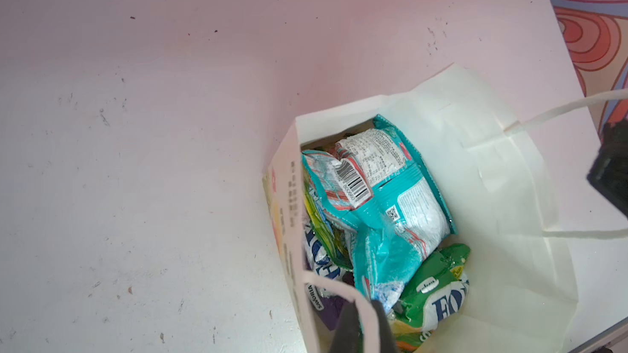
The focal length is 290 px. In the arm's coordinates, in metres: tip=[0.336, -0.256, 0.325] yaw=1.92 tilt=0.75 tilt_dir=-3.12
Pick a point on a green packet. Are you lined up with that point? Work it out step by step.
Green packet: pixel (432, 297)
Spot straight below the gripper: (291, 252)
Error right in the image ≈ 0.123 m
Error up in the image ≈ -0.032 m
Image right, in the arm's axes = (cos(yaw), sin(yaw)) = (cos(1.92), sin(1.92)) = (-0.342, 0.940)
Image up, in the arm's axes = (-sin(yaw), cos(yaw)) = (-0.940, -0.342)
Move = error right × image right + error up × image up = 0.123 × (-0.342, 0.940) + (-0.032) × (-0.940, -0.342) = (-0.012, 0.127) m
Target = tip + move = (0.336, -0.256) + (-0.012, 0.127) = (0.324, -0.129) m
Length of the move = √((-0.012)² + 0.127²) = 0.128 m
Lined up (within 0.02 m)? 0.128 ≥ 0.02, so no
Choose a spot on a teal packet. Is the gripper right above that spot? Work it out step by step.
Teal packet: pixel (378, 195)
Spot straight below the gripper: (291, 252)
Error right in the image ≈ 0.063 m
Error up in the image ≈ 0.055 m
Image right, in the arm's axes = (cos(yaw), sin(yaw)) = (cos(1.92), sin(1.92)) = (-0.342, 0.940)
Image up, in the arm's axes = (-sin(yaw), cos(yaw)) = (-0.940, -0.342)
Move = error right × image right + error up × image up = 0.063 × (-0.342, 0.940) + 0.055 × (-0.940, -0.342) = (-0.073, 0.040) m
Target = tip + move = (0.336, -0.256) + (-0.073, 0.040) = (0.263, -0.216) m
Length of the move = √((-0.073)² + 0.040²) = 0.083 m
Lined up (within 0.02 m)? 0.083 ≥ 0.02, so no
